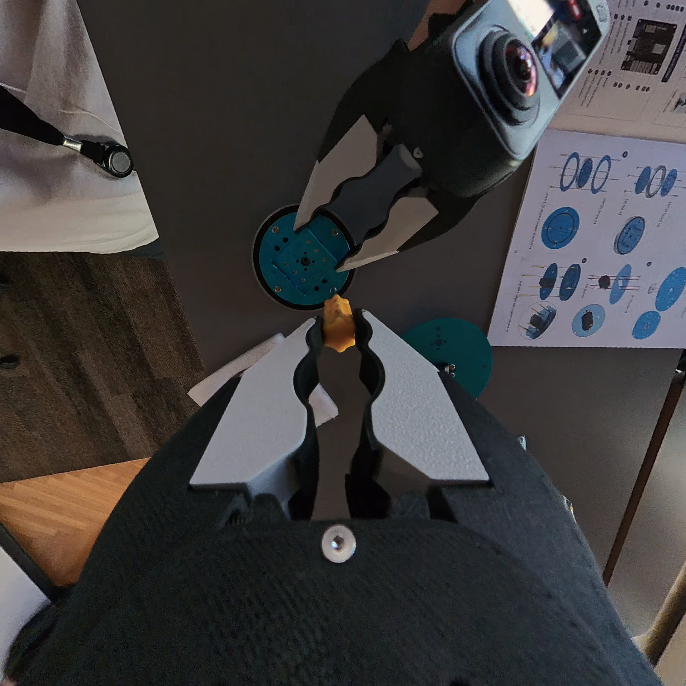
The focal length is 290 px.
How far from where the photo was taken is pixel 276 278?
261 millimetres

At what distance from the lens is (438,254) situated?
0.948ft

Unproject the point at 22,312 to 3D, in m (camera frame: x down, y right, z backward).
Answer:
(-0.143, -1.499, -1.345)

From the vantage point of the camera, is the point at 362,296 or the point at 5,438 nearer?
the point at 362,296

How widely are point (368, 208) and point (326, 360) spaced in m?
0.16

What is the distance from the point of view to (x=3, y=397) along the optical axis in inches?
58.46

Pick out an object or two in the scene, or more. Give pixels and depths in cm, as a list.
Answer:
- printed diagram sheet (601, 237): 30.0 cm

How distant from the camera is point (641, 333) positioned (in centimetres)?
35.1

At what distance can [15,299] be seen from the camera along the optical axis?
1321 mm

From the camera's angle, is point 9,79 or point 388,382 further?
point 9,79

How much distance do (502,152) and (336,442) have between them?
0.34m

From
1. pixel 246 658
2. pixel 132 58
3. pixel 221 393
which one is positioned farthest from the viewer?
pixel 132 58

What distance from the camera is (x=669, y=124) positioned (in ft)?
0.86

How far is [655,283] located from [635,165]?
137 mm

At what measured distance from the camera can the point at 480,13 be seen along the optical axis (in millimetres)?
76

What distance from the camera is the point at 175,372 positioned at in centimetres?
153.1

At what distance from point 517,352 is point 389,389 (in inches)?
12.53

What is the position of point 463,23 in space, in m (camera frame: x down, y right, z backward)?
(-0.081, 0.031, -0.073)
